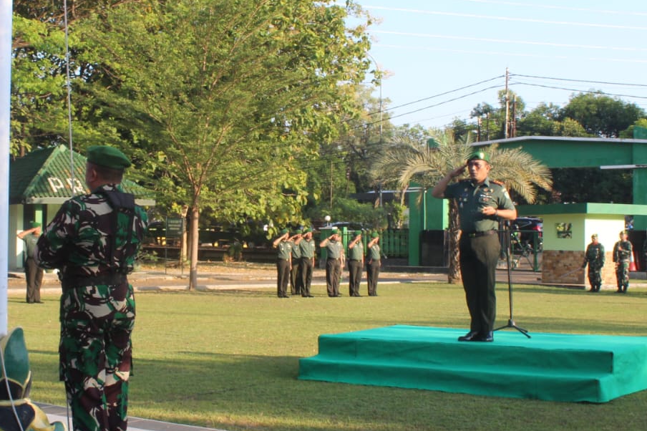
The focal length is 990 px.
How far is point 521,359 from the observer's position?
999 cm

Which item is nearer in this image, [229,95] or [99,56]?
[229,95]

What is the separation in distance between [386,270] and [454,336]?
1273 inches

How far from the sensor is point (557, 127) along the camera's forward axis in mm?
66238

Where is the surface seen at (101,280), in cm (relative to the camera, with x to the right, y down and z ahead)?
(-128, 37, 561)

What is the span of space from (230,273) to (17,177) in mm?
9374

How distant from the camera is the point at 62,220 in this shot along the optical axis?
554cm

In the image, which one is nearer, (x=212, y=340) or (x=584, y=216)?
(x=212, y=340)

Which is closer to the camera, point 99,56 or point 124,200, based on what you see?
point 124,200

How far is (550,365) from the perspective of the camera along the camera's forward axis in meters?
9.80

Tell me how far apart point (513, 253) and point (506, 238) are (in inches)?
1299

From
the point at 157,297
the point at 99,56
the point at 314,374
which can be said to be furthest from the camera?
the point at 99,56

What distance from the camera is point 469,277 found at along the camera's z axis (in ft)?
33.4

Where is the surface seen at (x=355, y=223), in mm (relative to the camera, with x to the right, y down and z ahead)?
(1546, 400, 49106)

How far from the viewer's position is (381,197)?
55129mm

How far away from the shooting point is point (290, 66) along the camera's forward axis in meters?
33.4

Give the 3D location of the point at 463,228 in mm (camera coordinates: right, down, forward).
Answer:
(1391, 123, 10061)

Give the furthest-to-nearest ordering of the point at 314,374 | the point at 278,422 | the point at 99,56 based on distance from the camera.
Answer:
the point at 99,56 → the point at 314,374 → the point at 278,422

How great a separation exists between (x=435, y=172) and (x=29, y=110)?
14.1 meters

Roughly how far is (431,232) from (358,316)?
2527 centimetres

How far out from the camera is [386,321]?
1779 cm

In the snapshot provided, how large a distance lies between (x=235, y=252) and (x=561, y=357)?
3657 cm

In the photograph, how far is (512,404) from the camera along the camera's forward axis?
931 cm
